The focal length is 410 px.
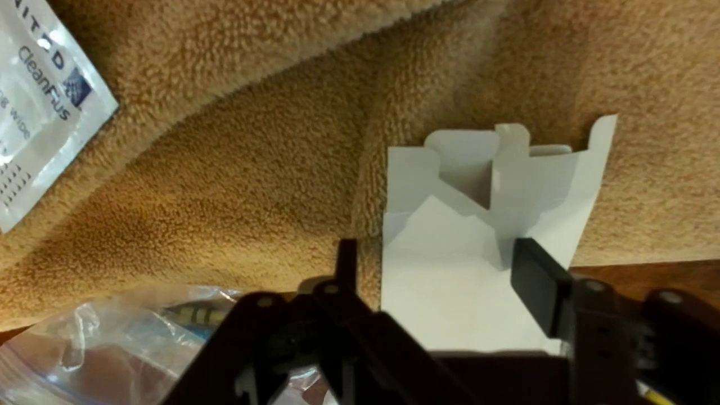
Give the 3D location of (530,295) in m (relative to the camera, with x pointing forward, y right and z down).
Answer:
(0.146, 0.059, 0.032)

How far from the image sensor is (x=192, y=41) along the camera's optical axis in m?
0.119

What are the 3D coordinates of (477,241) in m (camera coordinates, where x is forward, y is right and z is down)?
(0.164, 0.045, 0.014)

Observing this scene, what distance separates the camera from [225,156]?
167 millimetres

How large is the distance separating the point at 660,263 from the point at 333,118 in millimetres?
181

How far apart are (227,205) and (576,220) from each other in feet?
0.487

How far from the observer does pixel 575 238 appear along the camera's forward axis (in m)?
0.176

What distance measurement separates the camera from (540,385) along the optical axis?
3.41 inches

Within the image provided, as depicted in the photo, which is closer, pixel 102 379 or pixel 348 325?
pixel 348 325

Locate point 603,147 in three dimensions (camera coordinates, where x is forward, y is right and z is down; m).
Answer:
(0.162, 0.094, -0.023)

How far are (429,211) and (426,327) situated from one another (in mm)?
56

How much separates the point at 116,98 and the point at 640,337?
168 millimetres

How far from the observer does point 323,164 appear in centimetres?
17.0

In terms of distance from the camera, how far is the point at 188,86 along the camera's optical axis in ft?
0.413

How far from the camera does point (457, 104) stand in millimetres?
153

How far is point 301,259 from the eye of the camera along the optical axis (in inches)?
7.65

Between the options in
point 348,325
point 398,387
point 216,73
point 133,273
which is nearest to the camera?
point 398,387

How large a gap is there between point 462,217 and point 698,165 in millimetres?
103

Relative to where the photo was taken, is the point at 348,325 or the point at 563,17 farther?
the point at 563,17

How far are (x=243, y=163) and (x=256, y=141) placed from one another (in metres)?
0.012

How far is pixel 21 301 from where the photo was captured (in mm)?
199

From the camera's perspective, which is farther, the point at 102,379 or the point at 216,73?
the point at 102,379

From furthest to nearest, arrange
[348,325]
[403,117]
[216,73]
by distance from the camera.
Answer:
[403,117] → [216,73] → [348,325]
